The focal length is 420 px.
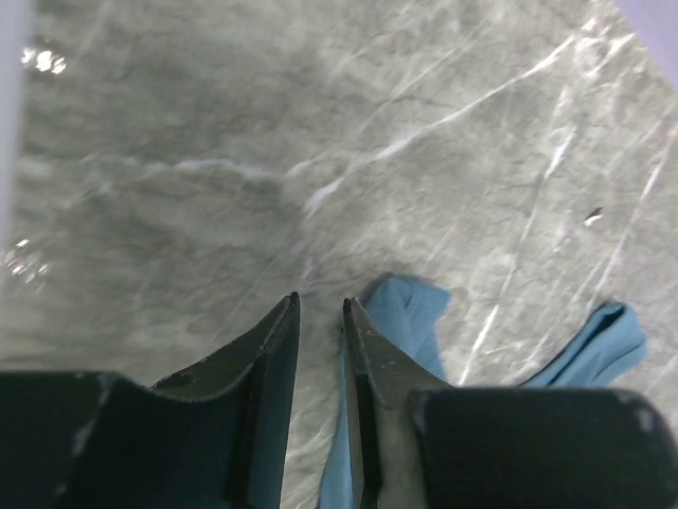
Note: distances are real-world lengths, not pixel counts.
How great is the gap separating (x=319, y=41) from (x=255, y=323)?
108 millimetres

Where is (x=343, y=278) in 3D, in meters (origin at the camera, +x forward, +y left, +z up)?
(0.196, -0.003, -0.010)

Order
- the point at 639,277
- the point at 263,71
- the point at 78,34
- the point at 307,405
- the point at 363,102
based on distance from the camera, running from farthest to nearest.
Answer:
the point at 639,277 → the point at 307,405 → the point at 363,102 → the point at 263,71 → the point at 78,34

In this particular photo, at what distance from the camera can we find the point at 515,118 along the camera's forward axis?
0.21 m

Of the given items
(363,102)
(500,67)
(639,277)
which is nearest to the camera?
(363,102)

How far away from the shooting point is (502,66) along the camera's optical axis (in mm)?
193

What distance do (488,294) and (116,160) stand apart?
0.20 m

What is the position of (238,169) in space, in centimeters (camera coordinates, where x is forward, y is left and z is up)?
(15.8, 3.8, 3.4)

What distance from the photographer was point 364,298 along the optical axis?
0.21 metres

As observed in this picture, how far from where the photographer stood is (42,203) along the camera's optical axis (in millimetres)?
134

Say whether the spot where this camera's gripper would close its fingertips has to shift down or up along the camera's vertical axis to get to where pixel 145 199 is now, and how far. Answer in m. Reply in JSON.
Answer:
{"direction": "up", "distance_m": 0.038}

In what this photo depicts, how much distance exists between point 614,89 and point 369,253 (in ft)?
0.56

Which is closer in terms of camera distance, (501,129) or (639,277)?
(501,129)

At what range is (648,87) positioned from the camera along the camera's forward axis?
24.2cm

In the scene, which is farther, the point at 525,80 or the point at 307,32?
the point at 525,80

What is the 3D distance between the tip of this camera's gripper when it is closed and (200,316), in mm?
56

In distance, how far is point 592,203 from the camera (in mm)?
257

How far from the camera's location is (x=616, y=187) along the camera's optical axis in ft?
0.86

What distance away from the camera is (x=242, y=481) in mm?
79

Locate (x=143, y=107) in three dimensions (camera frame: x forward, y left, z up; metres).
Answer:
(0.137, 0.065, 0.050)

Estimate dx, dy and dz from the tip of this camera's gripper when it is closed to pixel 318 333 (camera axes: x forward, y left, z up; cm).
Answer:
(5.1, 0.3, -1.9)

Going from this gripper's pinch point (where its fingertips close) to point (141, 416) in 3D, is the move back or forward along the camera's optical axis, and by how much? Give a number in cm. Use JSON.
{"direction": "back", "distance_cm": 10.4}

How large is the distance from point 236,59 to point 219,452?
0.13 metres

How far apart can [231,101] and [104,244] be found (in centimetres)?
6.8

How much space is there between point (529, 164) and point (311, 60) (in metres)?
0.13

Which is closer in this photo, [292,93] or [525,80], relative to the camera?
[292,93]

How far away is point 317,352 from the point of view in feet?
0.67
